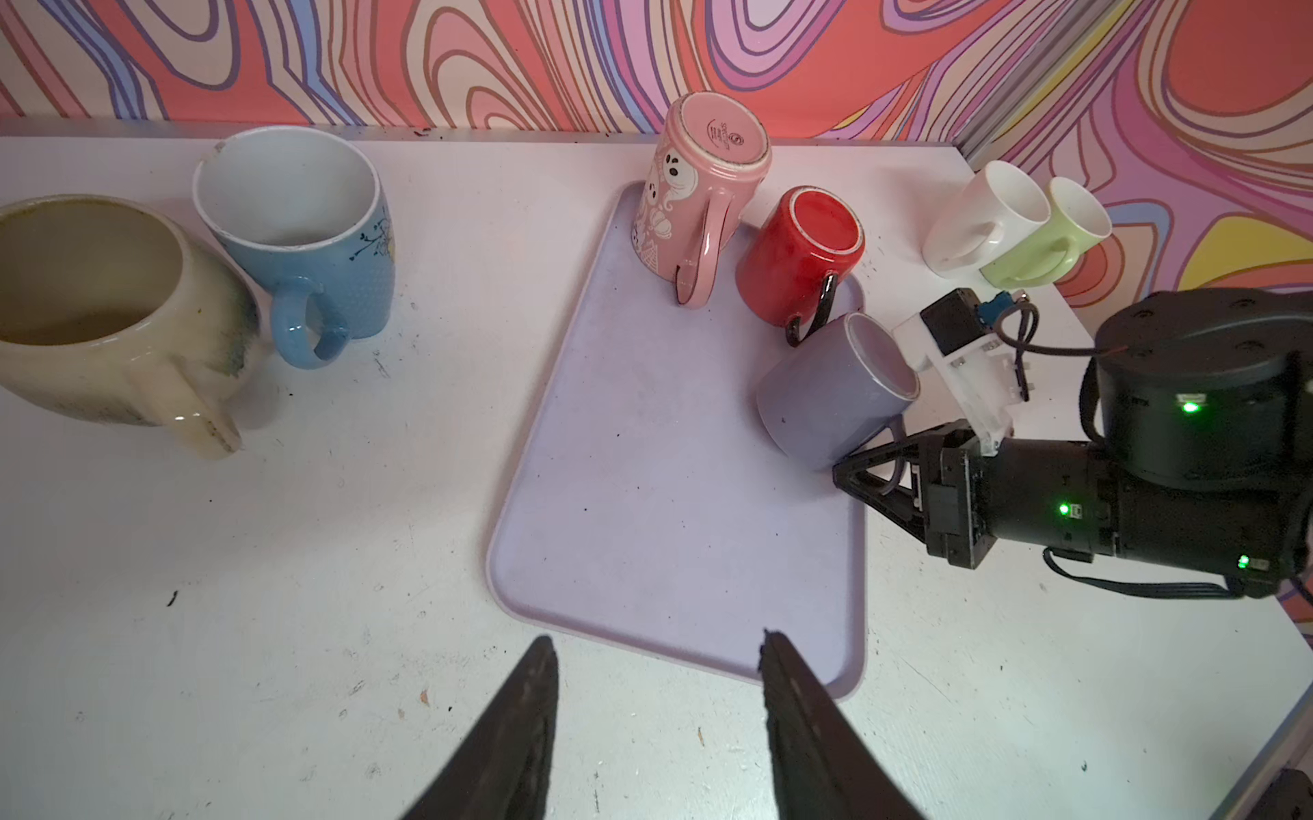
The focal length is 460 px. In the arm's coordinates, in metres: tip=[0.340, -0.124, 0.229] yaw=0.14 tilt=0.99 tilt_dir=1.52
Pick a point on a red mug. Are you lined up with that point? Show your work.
Red mug: pixel (799, 255)
Going straight down, the gripper lands at: (554, 670)
Error right in the picture ≈ 0.160 m
Error up in the picture ≈ 0.278 m
Picture right, in the arm's axes = (cos(yaw), sin(yaw)) = (cos(0.14), sin(0.14)) = (0.990, 0.140)
Picture up, in the arm's axes = (-sin(yaw), cos(yaw)) = (-0.140, 0.990)
Move = error right × picture right + error up × picture up = 0.160 × (0.990, 0.140) + 0.278 × (-0.140, 0.990) = (0.119, 0.298) m
New position = tip + move = (0.340, -0.124) + (0.119, 0.298) = (0.459, 0.174) m
Distance to move = √(0.119² + 0.298²) = 0.321 m
Lined up (within 0.02 m)? 0.321 ≥ 0.02, so no
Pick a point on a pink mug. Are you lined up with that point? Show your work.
Pink mug: pixel (699, 192)
Going straight down, the gripper lands at: (554, 670)
Error right in the picture ≈ 0.066 m
Error up in the picture ≈ 0.292 m
Picture right, in the arm's axes = (cos(yaw), sin(yaw)) = (cos(0.14), sin(0.14)) = (0.990, 0.140)
Picture up, in the arm's axes = (-sin(yaw), cos(yaw)) = (-0.140, 0.990)
Move = error right × picture right + error up × picture up = 0.066 × (0.990, 0.140) + 0.292 × (-0.140, 0.990) = (0.024, 0.298) m
New position = tip + move = (0.340, -0.124) + (0.024, 0.298) = (0.364, 0.174) m
Distance to move = √(0.024² + 0.298²) = 0.299 m
Lined up (within 0.02 m)? 0.299 ≥ 0.02, so no
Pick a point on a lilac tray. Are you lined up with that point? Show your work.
Lilac tray: pixel (640, 462)
Going straight down, the gripper lands at: (554, 670)
Error right in the picture ≈ 0.049 m
Error up in the picture ≈ 0.127 m
Picture right, in the arm's axes = (cos(yaw), sin(yaw)) = (cos(0.14), sin(0.14)) = (0.990, 0.140)
Picture up, in the arm's axes = (-sin(yaw), cos(yaw)) = (-0.140, 0.990)
Move = error right × picture right + error up × picture up = 0.049 × (0.990, 0.140) + 0.127 × (-0.140, 0.990) = (0.031, 0.133) m
New position = tip + move = (0.340, -0.124) + (0.031, 0.133) = (0.371, 0.009) m
Distance to move = √(0.031² + 0.133²) = 0.137 m
Lined up (within 0.02 m)? 0.137 ≥ 0.02, so no
